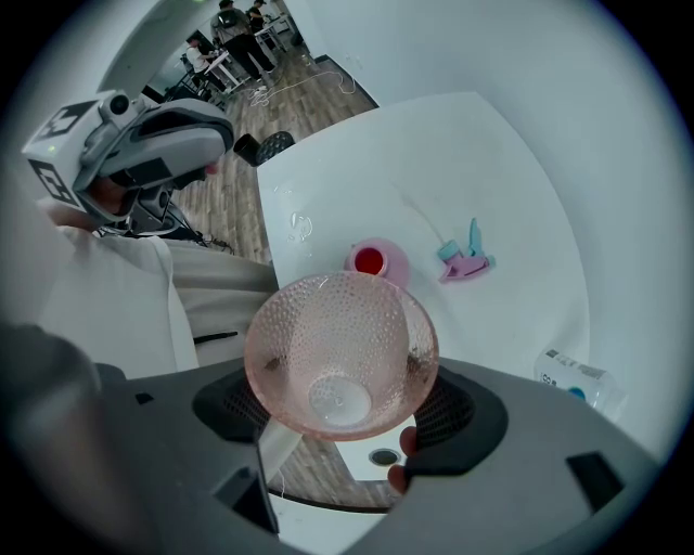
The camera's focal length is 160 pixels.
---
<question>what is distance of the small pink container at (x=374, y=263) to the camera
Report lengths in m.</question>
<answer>0.117 meters</answer>
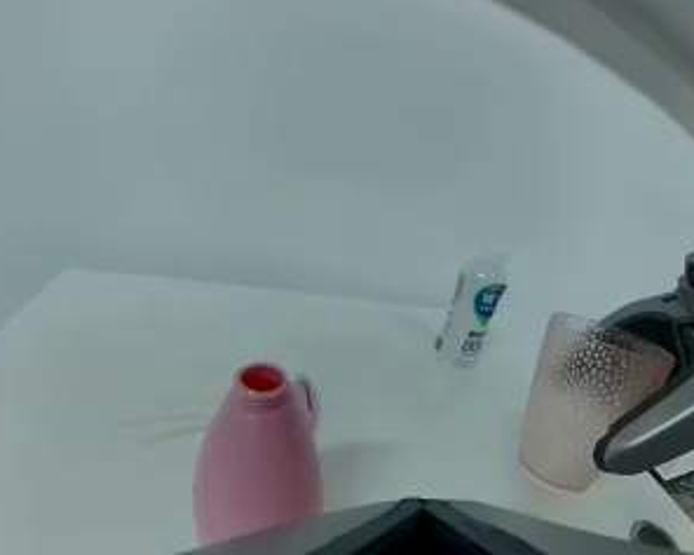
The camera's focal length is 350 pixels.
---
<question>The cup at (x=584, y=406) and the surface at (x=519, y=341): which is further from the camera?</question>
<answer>the surface at (x=519, y=341)</answer>
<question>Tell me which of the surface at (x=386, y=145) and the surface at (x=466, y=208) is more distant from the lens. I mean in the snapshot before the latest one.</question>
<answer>the surface at (x=386, y=145)</answer>
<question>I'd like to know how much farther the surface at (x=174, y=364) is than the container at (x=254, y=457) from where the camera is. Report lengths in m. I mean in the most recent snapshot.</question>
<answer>0.223 meters</answer>
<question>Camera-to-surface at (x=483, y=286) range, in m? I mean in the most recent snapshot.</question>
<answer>0.434 meters</answer>
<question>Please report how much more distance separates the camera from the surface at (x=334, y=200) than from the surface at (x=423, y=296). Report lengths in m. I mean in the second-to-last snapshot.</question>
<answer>0.047 meters</answer>
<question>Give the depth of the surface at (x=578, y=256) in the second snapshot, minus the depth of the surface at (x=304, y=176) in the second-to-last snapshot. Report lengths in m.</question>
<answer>0.380 meters</answer>
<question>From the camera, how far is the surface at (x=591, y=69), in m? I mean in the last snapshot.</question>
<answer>0.538 meters</answer>
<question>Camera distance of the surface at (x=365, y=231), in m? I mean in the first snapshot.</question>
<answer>0.268 meters</answer>
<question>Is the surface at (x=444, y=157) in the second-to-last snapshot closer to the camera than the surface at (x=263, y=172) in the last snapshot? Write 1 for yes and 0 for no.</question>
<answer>1</answer>
